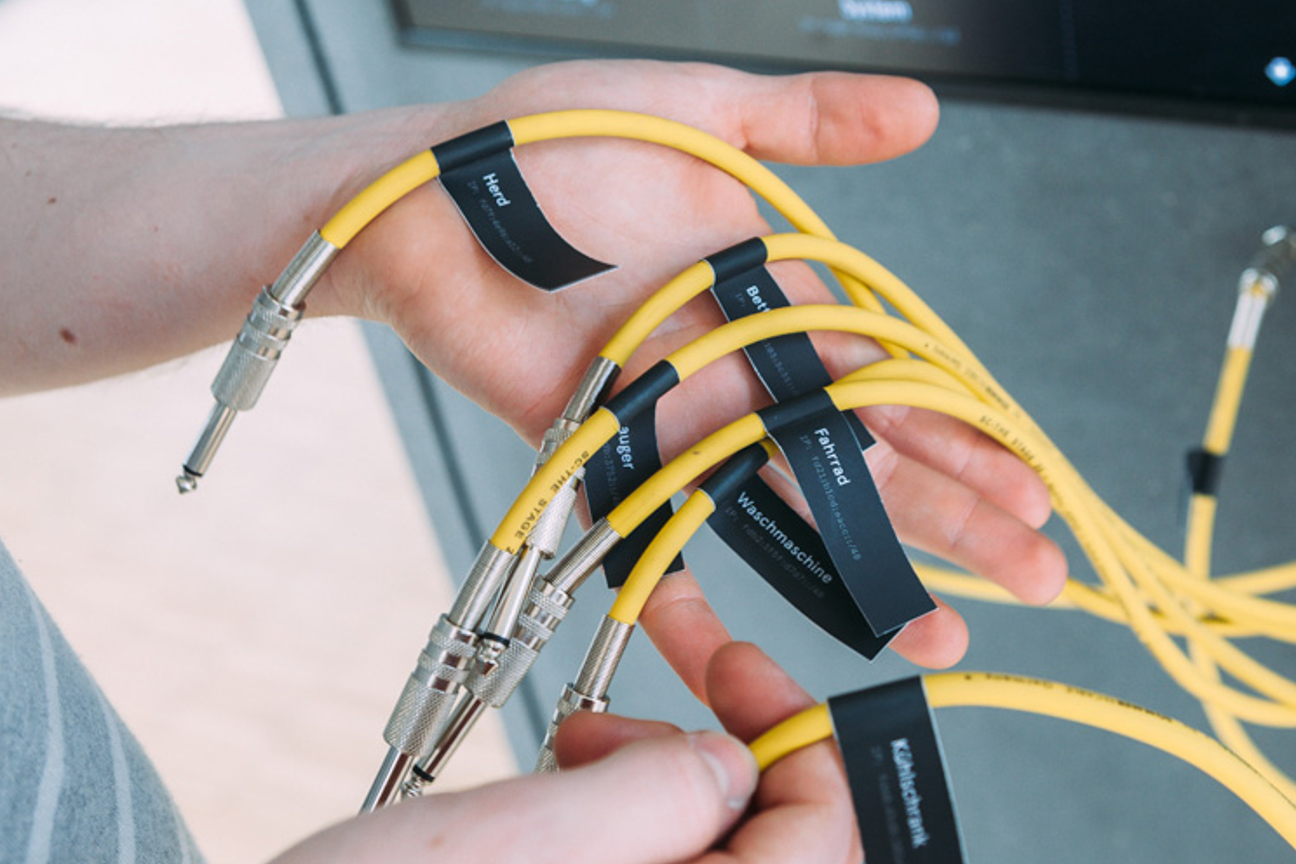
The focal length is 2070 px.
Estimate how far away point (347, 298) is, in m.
0.57
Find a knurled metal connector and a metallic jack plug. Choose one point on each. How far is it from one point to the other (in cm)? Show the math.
Knurled metal connector: pixel (256, 352), depth ≈ 48.0 cm
Metallic jack plug: pixel (439, 673), depth ≈ 44.5 cm
Offset in the image plane ≈ 8.6 cm
Depth offset = 48.0 - 44.5 = 3.5 cm
Total distance = sqrt(offset in the image plane^2 + depth offset^2) = sqrt(8.6^2 + 3.5^2) = 9.3 cm
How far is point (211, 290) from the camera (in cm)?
57.7
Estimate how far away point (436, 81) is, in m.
0.69
